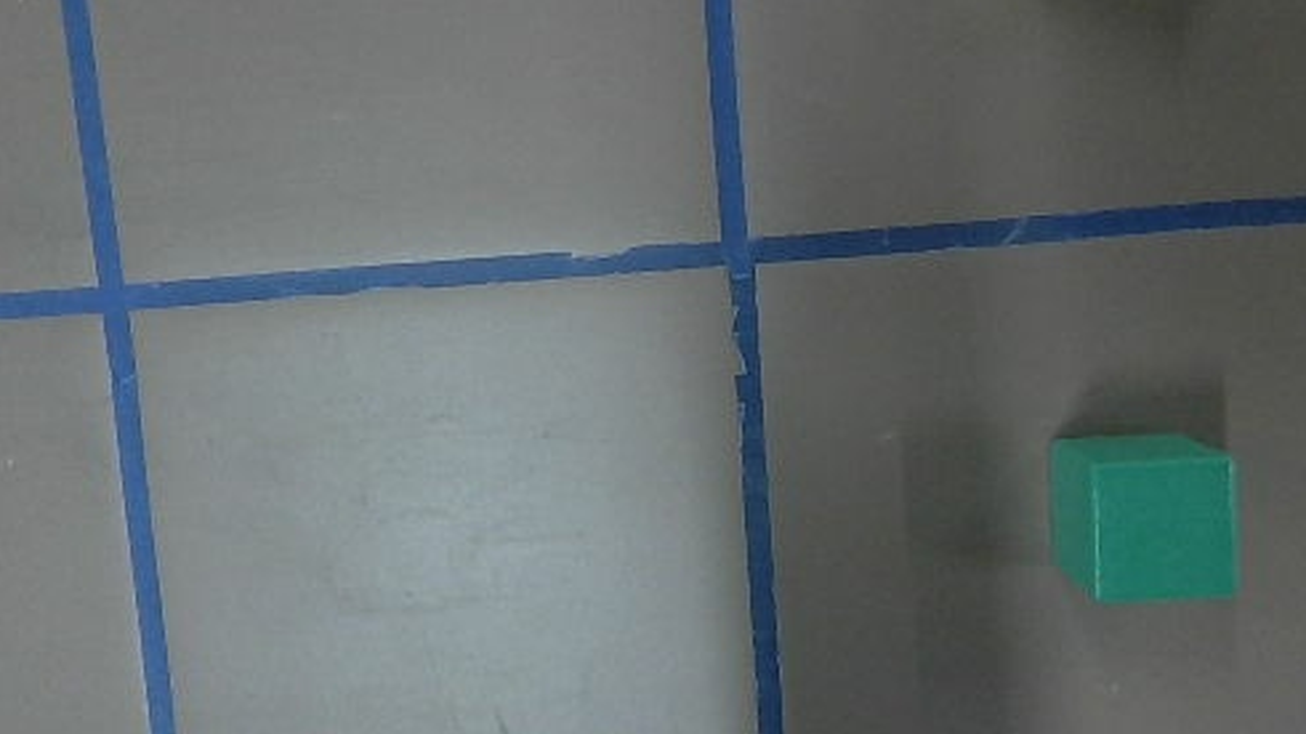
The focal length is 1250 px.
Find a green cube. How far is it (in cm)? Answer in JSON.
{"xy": [1145, 514], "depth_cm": 42.3}
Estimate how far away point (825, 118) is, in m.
0.457
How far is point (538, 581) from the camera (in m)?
0.490
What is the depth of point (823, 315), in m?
0.469
